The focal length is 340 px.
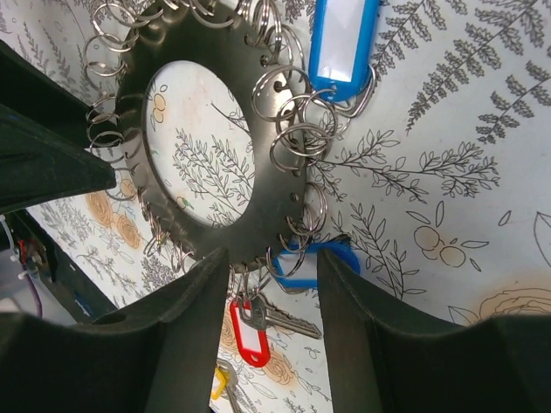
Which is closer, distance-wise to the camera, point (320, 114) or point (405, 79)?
point (405, 79)

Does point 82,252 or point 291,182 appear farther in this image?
point 82,252

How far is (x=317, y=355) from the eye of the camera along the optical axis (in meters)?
0.18

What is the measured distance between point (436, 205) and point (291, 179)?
60 millimetres

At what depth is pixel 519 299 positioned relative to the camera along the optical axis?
112 mm

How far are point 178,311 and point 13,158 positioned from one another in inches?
5.06

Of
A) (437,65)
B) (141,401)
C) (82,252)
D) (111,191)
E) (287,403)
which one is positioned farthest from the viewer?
(82,252)

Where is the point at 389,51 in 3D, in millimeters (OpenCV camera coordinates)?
(36, -50, 110)

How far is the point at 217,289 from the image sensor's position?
4.72 inches

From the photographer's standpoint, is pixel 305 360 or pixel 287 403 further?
pixel 287 403

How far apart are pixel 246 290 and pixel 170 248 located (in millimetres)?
69

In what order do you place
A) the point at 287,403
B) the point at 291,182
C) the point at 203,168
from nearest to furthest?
the point at 291,182 → the point at 203,168 → the point at 287,403

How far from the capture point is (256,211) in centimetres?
16.9

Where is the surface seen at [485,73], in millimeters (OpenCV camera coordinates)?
(60, -38, 97)

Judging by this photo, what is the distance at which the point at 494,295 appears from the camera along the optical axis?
0.12 meters

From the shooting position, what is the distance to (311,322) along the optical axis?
0.576 feet

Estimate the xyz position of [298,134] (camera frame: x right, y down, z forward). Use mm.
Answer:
(9, -29, 141)

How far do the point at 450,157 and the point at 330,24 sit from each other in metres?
0.06

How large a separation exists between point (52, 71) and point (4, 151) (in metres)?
0.13

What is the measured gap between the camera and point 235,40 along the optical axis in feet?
0.47

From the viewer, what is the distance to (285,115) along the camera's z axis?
14.2 cm

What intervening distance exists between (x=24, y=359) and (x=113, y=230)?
0.874ft

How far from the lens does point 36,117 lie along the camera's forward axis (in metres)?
0.20
